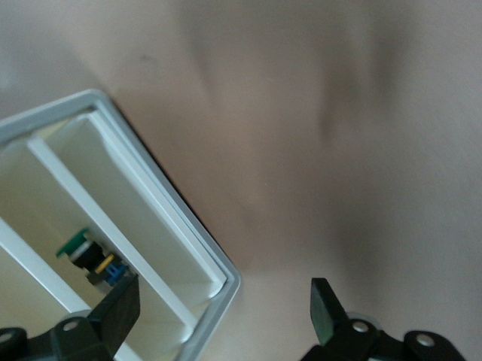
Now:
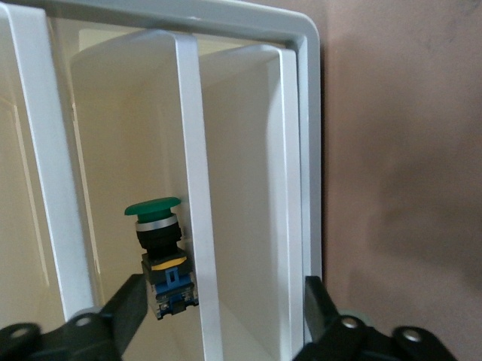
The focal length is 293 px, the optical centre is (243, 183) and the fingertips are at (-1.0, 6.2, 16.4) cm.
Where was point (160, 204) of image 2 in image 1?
[74, 238]
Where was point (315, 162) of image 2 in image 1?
[148, 159]
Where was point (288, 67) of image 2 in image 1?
[99, 119]
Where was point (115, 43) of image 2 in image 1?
out of view
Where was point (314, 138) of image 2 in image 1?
[138, 147]
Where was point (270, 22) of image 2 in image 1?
[73, 104]
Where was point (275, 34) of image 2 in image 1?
[79, 108]
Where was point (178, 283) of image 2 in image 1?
[119, 271]
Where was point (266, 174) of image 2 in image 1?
[127, 181]
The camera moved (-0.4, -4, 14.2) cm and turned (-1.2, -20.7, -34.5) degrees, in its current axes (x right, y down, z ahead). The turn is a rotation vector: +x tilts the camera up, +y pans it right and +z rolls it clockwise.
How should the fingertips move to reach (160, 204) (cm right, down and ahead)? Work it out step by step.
In image 1: (74, 238)
Lens distortion: small
Corrected for the turn = (74, 238) rotated by (1.2, 20.7, 34.5) degrees = (191, 162)
Shift in y = 162 - 204 = -42 px
Pixels from centre = 162 - 183 = -21 px
Depth = (focal length * move down - pixels from centre * move ahead) / shift = (293 * (-4) - (-21) * 14.2) / (-42) = (-1172 - (-298.2)) / (-42) = -873.8 / (-42) = 20.8 cm
Right of the camera = (x - centre x) * depth / focal length = (160 - 243) * 20.8 / 293 = -5.9 cm
Down from the camera = (y - centre y) * depth / focal length = (204 - 183) * 20.8 / 293 = 1.5 cm
Offset = (right, down, depth) - fingertips = (-5.9, 1.5, 20.8) - (-1.0, 6.2, 16.4) = (-4.9, -4.7, 4.4) cm
Between the fingers? no
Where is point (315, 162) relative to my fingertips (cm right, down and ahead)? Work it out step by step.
In image 1: (148, 159)
Lens distortion: small
Corrected for the turn = (148, 159) rotated by (1.2, 20.7, 34.5) degrees = (282, 137)
Shift in x = 282 - 315 = -33 px
Pixels from centre = 282 - 243 = 39 px
Depth = (focal length * move right - pixels from centre * move ahead) / shift = (293 * (-0.4) - 39 * 14.2) / (-33) = (-117.2 - 553.8) / (-33) = -671 / (-33) = 20.3 cm
Right of the camera = (x - centre x) * depth / focal length = (315 - 243) * 20.3 / 293 = 5.0 cm
Down from the camera = (y - centre y) * depth / focal length = (162 - 183) * 20.3 / 293 = -1.5 cm
Offset = (right, down, depth) - fingertips = (5.0, -1.5, 20.3) - (-1.0, 6.2, 16.4) = (6.0, -7.7, 3.9) cm
Between the fingers? no
